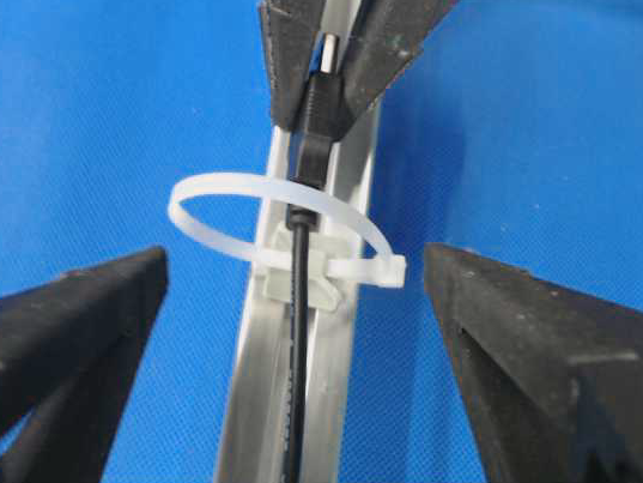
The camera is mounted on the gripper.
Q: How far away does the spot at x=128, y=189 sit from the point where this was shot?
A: Approx. 9.4 in.
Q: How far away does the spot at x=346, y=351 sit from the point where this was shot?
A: Approx. 7.9 in.
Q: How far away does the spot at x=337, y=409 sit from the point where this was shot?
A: Approx. 7.6 in.
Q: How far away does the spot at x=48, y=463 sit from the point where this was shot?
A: Approx. 4.2 in.
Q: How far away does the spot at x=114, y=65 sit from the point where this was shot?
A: Approx. 10.0 in.
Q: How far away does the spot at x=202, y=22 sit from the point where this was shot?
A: Approx. 10.4 in.
